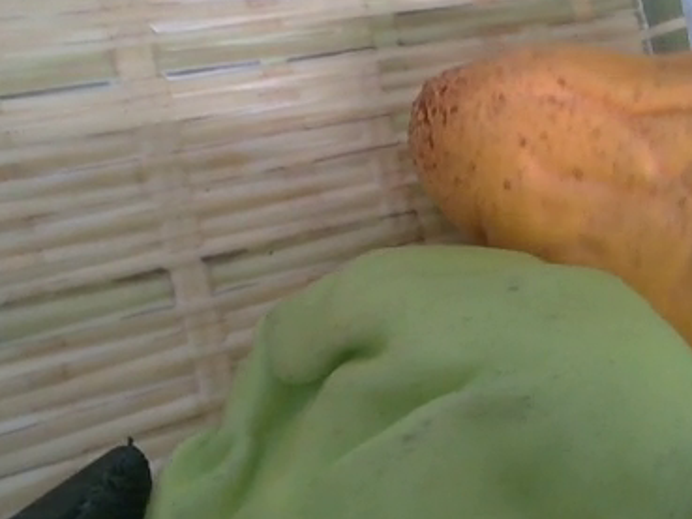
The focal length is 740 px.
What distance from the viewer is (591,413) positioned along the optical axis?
0.241ft

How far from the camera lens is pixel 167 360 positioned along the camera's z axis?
0.113 metres

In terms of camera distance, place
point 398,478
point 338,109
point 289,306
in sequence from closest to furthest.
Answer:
point 398,478 → point 289,306 → point 338,109

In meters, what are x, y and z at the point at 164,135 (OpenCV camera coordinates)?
(-0.028, -0.019, 0.116)

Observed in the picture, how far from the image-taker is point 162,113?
4.55 inches

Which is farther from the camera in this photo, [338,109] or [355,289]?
[338,109]

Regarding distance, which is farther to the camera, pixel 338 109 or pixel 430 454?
pixel 338 109

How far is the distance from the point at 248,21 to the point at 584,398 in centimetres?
8.2

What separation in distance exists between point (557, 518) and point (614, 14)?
0.347ft

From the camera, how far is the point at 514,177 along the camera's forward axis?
0.100 m

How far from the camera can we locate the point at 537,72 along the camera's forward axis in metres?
0.098

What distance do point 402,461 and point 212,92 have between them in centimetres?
7.0

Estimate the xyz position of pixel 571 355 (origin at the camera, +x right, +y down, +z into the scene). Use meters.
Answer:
(0.024, 0.010, 0.076)

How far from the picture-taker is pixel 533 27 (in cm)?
13.6

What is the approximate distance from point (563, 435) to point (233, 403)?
0.132 feet

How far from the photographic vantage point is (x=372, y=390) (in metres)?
0.079

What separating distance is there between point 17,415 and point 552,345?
7.4 cm

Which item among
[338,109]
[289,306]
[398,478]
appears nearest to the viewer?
[398,478]

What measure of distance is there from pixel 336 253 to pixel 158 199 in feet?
0.096

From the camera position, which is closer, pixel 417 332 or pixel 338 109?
pixel 417 332

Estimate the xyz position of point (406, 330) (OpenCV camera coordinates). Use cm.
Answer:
(0.7, 0.8, 8.0)

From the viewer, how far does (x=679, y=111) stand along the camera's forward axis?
0.092 meters

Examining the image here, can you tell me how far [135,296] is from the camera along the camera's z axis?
112 mm
